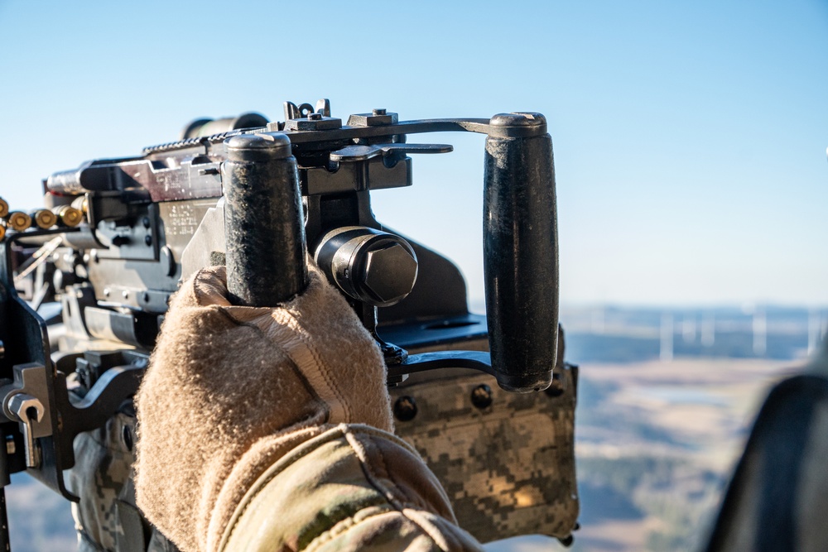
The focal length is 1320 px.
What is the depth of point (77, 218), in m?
0.864
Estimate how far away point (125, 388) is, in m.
0.801
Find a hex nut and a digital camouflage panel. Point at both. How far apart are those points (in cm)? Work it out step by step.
Hex nut: pixel (390, 273), depth ≈ 55.5 cm
Digital camouflage panel: pixel (497, 449), depth ≈ 80.5 cm
Gap across the image ≈ 12.3 cm
Depth gap = 80.5 - 55.5 = 25.0 cm
Total distance = √(gap across the image² + depth gap²) = √(12.3² + 25.0²) = 27.9 cm
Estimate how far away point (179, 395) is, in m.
0.501
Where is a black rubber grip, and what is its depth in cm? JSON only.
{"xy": [521, 255], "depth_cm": 56.8}
